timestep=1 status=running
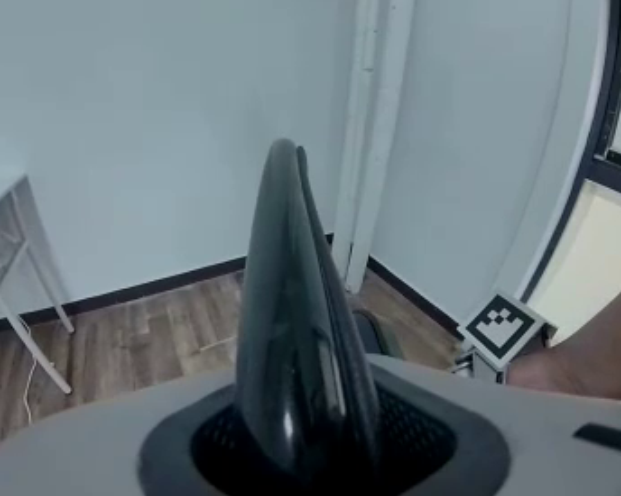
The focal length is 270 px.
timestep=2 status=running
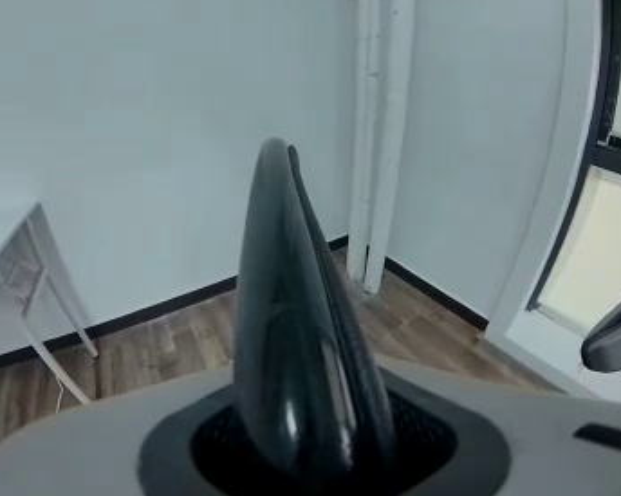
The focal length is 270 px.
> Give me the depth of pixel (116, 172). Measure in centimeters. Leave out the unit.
98.2
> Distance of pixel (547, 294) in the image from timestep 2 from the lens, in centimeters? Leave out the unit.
115.7
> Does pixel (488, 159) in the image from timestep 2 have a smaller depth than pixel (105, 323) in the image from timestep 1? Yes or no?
yes
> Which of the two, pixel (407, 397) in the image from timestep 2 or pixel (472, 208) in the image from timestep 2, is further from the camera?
pixel (472, 208) in the image from timestep 2
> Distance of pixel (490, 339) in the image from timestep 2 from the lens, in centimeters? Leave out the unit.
114.5
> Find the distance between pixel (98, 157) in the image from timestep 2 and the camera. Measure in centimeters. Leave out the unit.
91.7
